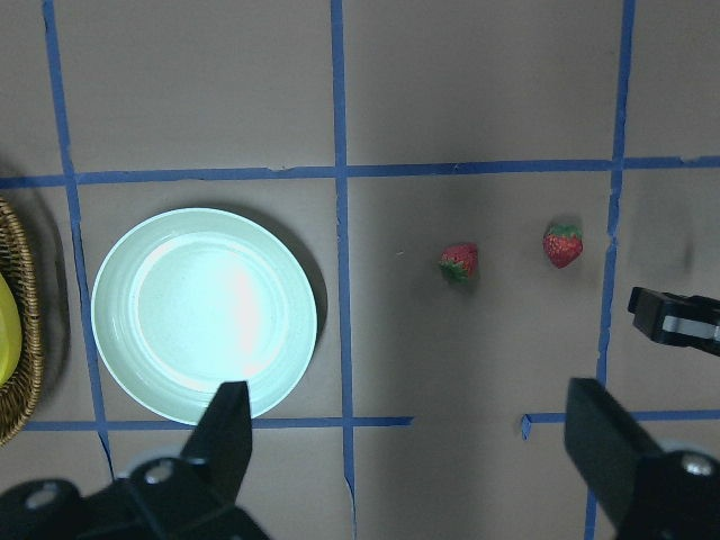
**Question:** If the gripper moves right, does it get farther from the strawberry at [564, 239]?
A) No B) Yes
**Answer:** A

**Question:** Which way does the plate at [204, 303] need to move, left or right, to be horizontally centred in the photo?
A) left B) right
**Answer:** B

